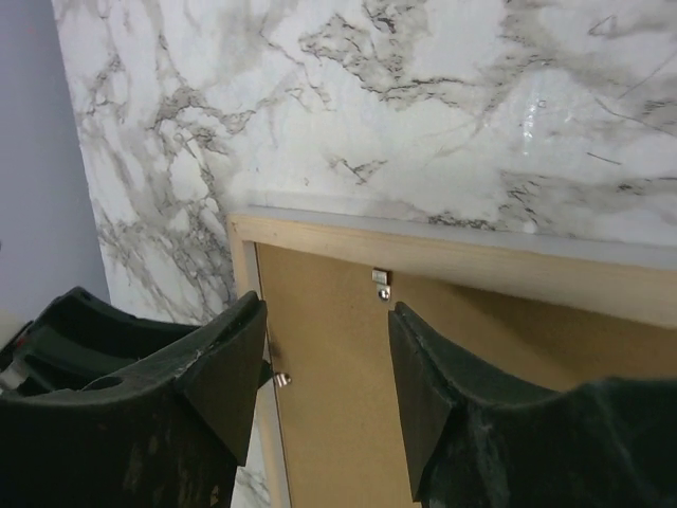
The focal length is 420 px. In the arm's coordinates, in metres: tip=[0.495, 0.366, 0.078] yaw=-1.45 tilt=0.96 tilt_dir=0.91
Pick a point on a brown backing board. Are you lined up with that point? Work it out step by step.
Brown backing board: pixel (328, 323)
Spot straight below the gripper: (395, 285)
Error right in the image: about -0.045 m
Error up in the image: about -0.031 m
Image right, in the arm's axes = (cos(yaw), sin(yaw)) = (cos(-1.45), sin(-1.45)) = (0.121, -0.993)
Image up, in the arm's axes = (-sin(yaw), cos(yaw)) = (0.993, 0.121)
Move = error right * image right + error up * image up = -0.045 * (0.121, -0.993) + (-0.031) * (0.993, 0.121) = (-0.036, 0.041) m
Goal = tip + move = (0.495, 0.366) + (-0.036, 0.041) = (0.459, 0.407) m
Length of the move = sqrt((-0.036)^2 + 0.041^2) = 0.055 m
Lined up (within 0.02 m)? 0.055 >= 0.02, so no
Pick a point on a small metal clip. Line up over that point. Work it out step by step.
Small metal clip: pixel (379, 275)
Spot straight below the gripper: (395, 285)
Error right in the image: about -0.008 m
Error up in the image: about 0.003 m
Image right, in the arm's axes = (cos(yaw), sin(yaw)) = (cos(-1.45), sin(-1.45)) = (0.121, -0.993)
Image up, in the arm's axes = (-sin(yaw), cos(yaw)) = (0.993, 0.121)
Move = error right * image right + error up * image up = -0.008 * (0.121, -0.993) + 0.003 * (0.993, 0.121) = (0.002, 0.008) m
Goal = tip + move = (0.495, 0.366) + (0.002, 0.008) = (0.497, 0.374) m
Length of the move = sqrt(0.002^2 + 0.008^2) = 0.008 m
Already lined up (within 0.02 m)? 0.008 < 0.02, so yes
